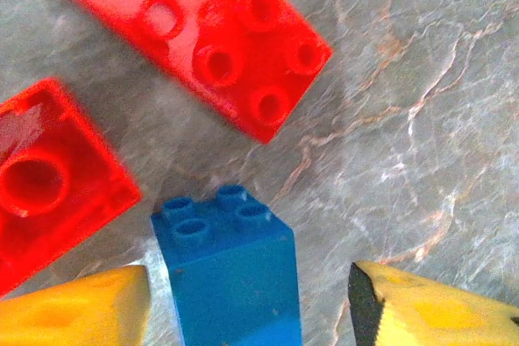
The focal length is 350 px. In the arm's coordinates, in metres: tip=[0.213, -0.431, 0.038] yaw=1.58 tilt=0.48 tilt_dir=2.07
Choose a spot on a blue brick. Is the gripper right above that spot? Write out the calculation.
Blue brick: pixel (230, 278)
Going straight down, the gripper lands at: (247, 279)
Error right in the image ≈ -0.008 m
Error up in the image ≈ 0.008 m
Image right, in the arm's axes = (cos(yaw), sin(yaw)) = (cos(1.58), sin(1.58)) = (-0.009, 1.000)
Image up, in the arm's axes = (-sin(yaw), cos(yaw)) = (-1.000, -0.009)
Move = error right * image right + error up * image up = -0.008 * (-0.009, 1.000) + 0.008 * (-1.000, -0.009) = (-0.008, -0.008) m
Goal = tip + move = (0.213, -0.431) + (-0.008, -0.008) = (0.205, -0.439) m
Length of the move = sqrt((-0.008)^2 + (-0.008)^2) = 0.011 m
Lined up (within 0.02 m)? 0.011 < 0.02, so yes
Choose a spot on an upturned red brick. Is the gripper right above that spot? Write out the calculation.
Upturned red brick: pixel (28, 187)
Going straight down, the gripper lands at: (247, 279)
Error right in the image ≈ -0.048 m
Error up in the image ≈ 0.031 m
Image right, in the arm's axes = (cos(yaw), sin(yaw)) = (cos(1.58), sin(1.58)) = (-0.009, 1.000)
Image up, in the arm's axes = (-sin(yaw), cos(yaw)) = (-1.000, -0.009)
Move = error right * image right + error up * image up = -0.048 * (-0.009, 1.000) + 0.031 * (-1.000, -0.009) = (-0.031, -0.048) m
Goal = tip + move = (0.213, -0.431) + (-0.031, -0.048) = (0.182, -0.479) m
Length of the move = sqrt((-0.031)^2 + (-0.048)^2) = 0.057 m
Lined up (within 0.02 m)? 0.057 >= 0.02, so no
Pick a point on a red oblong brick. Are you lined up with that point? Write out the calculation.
Red oblong brick: pixel (186, 29)
Going straight down, the gripper lands at: (247, 279)
Error right in the image ≈ -0.012 m
Error up in the image ≈ 0.064 m
Image right, in the arm's axes = (cos(yaw), sin(yaw)) = (cos(1.58), sin(1.58)) = (-0.009, 1.000)
Image up, in the arm's axes = (-sin(yaw), cos(yaw)) = (-1.000, -0.009)
Move = error right * image right + error up * image up = -0.012 * (-0.009, 1.000) + 0.064 * (-1.000, -0.009) = (-0.064, -0.013) m
Goal = tip + move = (0.213, -0.431) + (-0.064, -0.013) = (0.149, -0.444) m
Length of the move = sqrt((-0.064)^2 + (-0.013)^2) = 0.065 m
Lined up (within 0.02 m)? 0.065 >= 0.02, so no
